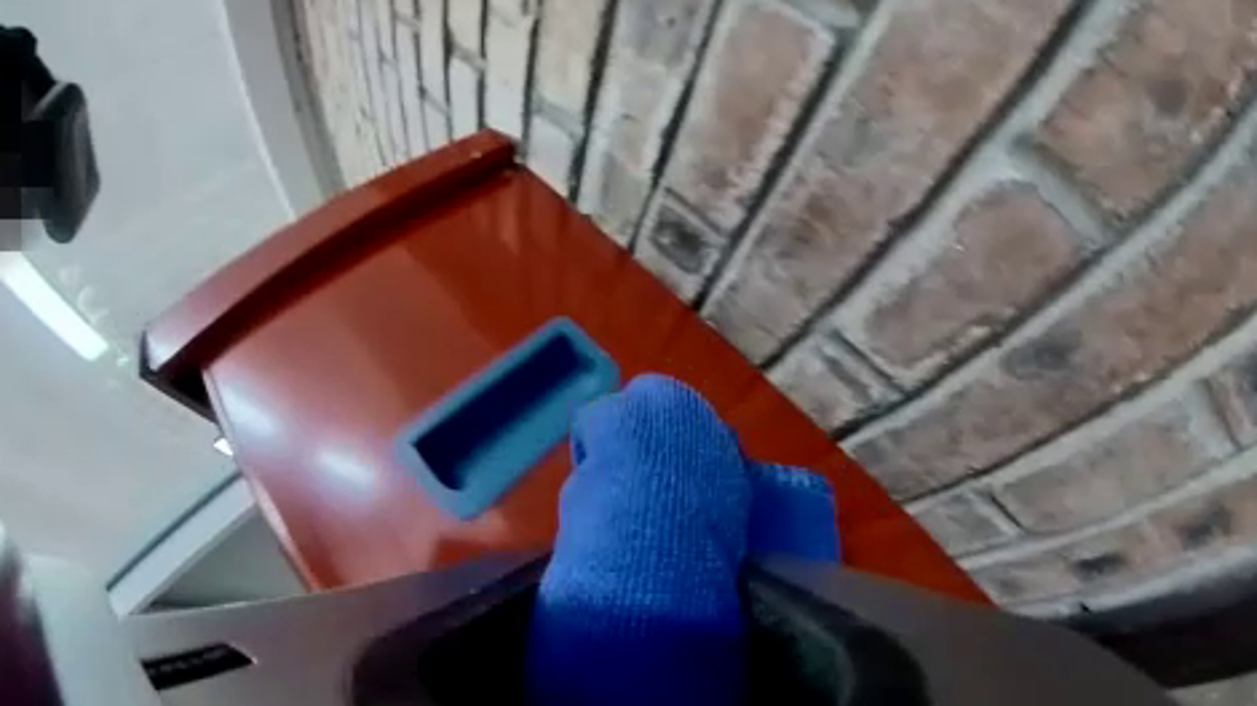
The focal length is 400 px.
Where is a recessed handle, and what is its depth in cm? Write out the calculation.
Pixel: (504, 410)
Edge pixels: (423, 491), (590, 338)
Apparent span = sqrt((590 - 423)**2 + (491 - 338)**2) = 226 px
Physical span ~ 8.0 cm
Depth = focal length * physical span / apparent span = 400 * 8.0 / 226 = 14.2 cm
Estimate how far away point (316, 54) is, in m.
0.526
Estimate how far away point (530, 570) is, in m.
0.083
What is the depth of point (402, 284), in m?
0.150
